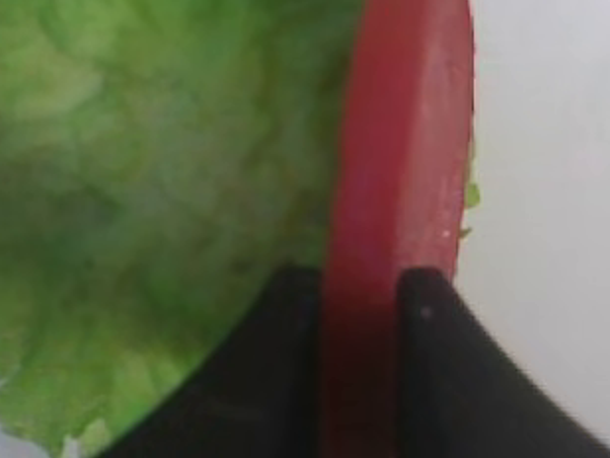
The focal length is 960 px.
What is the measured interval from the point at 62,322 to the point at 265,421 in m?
0.110

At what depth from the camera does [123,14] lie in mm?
168

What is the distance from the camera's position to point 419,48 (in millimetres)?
111

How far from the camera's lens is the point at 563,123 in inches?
7.68

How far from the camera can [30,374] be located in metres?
0.187

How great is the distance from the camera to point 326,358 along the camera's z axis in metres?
0.109

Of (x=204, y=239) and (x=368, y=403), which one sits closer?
(x=368, y=403)

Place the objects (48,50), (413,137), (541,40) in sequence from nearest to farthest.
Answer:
(413,137) < (48,50) < (541,40)

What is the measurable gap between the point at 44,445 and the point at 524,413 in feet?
0.420

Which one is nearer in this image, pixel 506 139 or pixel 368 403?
pixel 368 403

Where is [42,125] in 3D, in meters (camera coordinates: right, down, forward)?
(-0.047, -0.019, 0.174)

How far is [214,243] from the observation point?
7.14 inches

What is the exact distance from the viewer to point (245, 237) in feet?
0.594

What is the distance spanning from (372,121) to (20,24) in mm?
86

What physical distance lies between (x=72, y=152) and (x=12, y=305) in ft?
0.101

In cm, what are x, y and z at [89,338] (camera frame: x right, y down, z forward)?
(-4.0, 2.0, 18.6)

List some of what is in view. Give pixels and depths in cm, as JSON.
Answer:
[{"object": "red tomato slice", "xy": [399, 194], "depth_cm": 10.4}]

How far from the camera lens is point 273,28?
0.559 ft
